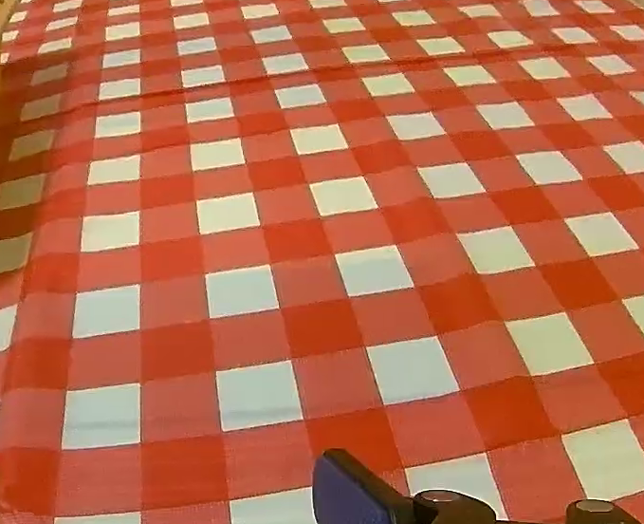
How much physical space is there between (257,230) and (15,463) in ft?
0.488

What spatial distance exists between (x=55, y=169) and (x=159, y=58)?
0.488 feet

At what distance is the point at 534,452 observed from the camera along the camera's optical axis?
218 millimetres

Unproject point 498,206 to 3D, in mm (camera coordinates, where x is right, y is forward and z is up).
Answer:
(83, 323, 26)

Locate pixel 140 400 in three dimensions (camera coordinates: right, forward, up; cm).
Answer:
(-6.3, 23.9, -4.9)

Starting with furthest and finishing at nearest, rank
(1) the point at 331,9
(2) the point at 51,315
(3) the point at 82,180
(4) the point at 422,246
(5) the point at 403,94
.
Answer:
(1) the point at 331,9
(5) the point at 403,94
(3) the point at 82,180
(4) the point at 422,246
(2) the point at 51,315

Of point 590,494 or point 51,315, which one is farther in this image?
point 51,315

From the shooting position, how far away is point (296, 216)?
321 mm

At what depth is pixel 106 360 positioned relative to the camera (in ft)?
0.838

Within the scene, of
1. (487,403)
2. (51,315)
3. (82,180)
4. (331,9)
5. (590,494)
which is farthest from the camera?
(331,9)

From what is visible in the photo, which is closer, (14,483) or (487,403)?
(14,483)

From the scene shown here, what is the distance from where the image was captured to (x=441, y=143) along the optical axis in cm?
36.8

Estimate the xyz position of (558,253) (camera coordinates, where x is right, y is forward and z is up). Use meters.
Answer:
(0.103, 0.295, 0.004)

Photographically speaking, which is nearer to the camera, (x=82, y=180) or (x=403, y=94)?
(x=82, y=180)

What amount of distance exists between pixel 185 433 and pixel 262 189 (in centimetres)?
14.7

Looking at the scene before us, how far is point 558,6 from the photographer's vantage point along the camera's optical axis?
0.535 m

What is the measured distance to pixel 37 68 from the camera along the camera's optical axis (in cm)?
48.5

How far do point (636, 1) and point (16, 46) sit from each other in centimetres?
54.1

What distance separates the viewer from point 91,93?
441 millimetres

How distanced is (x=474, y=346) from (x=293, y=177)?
13.7 centimetres

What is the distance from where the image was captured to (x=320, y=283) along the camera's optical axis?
0.286 meters

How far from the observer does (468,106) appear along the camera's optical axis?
1.306 feet

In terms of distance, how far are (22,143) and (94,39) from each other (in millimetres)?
164
